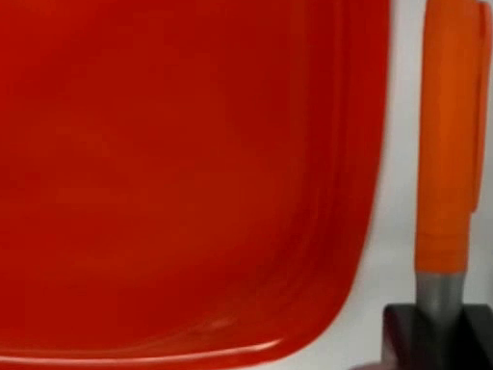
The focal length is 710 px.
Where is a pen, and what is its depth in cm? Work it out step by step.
Location: (446, 118)
Endpoints: (419, 152), (483, 156)
Span in the image = sqrt((483 - 419)^2 + (156 - 152)^2) = 64 px
Physical span ≈ 1.4 cm
Distance from the camera = focal length * physical span / span in the image = 710 * 1.4 / 64 = 15.5 cm
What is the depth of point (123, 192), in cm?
24.9
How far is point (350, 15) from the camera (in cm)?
22.2
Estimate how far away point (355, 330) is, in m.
0.29
